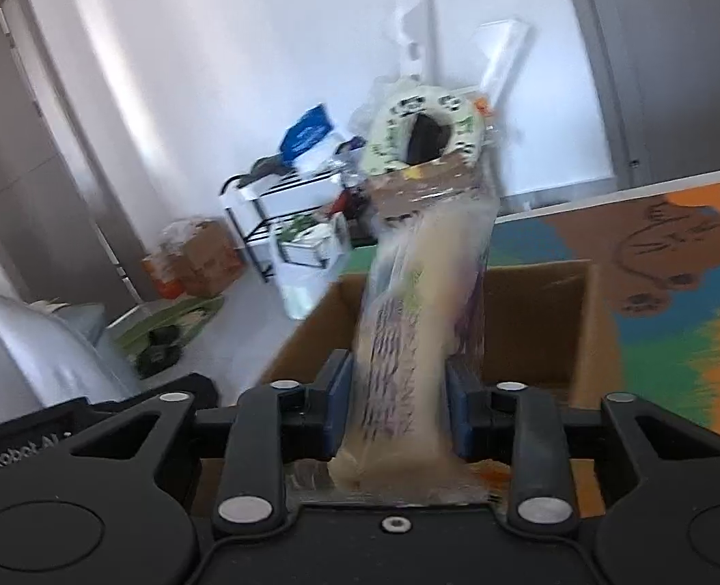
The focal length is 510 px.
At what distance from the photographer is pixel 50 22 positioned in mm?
2147

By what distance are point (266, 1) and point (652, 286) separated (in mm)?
1987

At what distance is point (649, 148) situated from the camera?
167.1 centimetres

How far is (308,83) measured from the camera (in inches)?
78.26

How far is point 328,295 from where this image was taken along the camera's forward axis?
0.305 meters

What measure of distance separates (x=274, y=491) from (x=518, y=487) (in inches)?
1.29

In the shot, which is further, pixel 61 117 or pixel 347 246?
pixel 61 117

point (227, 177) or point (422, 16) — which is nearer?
point (422, 16)

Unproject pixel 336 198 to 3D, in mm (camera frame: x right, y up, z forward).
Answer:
(-98, 382, 2068)

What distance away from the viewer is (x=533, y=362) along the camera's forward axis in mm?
278

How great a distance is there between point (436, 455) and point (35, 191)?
113.05 inches

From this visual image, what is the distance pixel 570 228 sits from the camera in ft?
1.494

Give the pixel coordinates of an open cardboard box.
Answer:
(540, 324)

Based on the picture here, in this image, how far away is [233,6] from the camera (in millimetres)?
1873

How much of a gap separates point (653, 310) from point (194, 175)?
2495mm

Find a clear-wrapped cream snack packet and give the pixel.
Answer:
(414, 324)

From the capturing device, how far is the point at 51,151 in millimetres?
2339

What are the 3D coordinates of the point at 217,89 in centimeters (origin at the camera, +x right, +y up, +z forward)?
(-66.8, 91.5, 214.5)

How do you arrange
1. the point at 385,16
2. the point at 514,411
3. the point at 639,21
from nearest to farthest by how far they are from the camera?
the point at 514,411 < the point at 639,21 < the point at 385,16
